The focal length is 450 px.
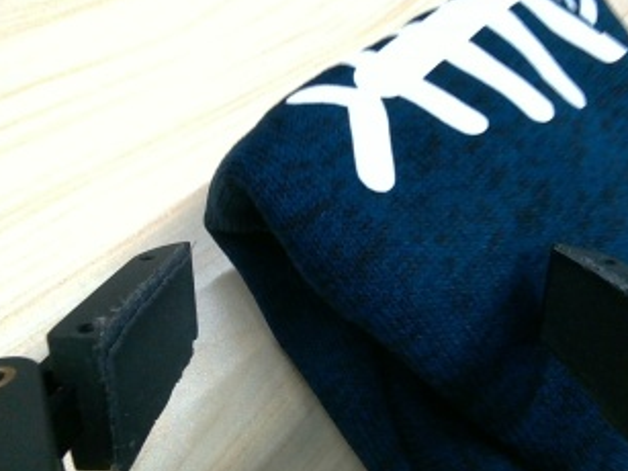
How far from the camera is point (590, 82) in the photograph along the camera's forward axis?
0.137 metres

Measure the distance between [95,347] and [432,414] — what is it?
72 millimetres

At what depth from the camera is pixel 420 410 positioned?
0.099m

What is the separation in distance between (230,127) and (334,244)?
4.15 inches

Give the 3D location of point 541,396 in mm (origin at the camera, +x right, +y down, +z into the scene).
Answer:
(47, 33, 89)

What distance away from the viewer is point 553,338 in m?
0.087

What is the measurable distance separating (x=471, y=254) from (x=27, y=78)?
0.183 metres

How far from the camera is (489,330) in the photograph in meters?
0.089

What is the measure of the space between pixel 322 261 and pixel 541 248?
0.163 ft

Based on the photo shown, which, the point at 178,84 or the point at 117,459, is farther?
the point at 178,84

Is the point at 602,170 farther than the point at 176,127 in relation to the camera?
No

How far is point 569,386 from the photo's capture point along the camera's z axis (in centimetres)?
8.9

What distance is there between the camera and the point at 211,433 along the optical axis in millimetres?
123

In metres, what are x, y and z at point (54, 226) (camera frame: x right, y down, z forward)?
(-0.085, -0.003, 0.148)

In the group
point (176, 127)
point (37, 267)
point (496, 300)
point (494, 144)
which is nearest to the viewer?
point (496, 300)

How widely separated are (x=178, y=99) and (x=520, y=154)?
0.440ft

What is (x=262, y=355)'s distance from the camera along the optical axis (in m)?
0.135

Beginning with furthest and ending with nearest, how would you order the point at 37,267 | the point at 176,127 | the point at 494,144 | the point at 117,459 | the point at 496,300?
the point at 176,127, the point at 37,267, the point at 494,144, the point at 496,300, the point at 117,459

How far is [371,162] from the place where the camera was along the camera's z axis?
0.102 metres

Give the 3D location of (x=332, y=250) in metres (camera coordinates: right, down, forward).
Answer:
(0.004, 0.003, 0.091)

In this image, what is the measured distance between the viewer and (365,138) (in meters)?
0.105

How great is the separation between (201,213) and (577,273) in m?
0.118

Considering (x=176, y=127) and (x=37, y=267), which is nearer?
(x=37, y=267)
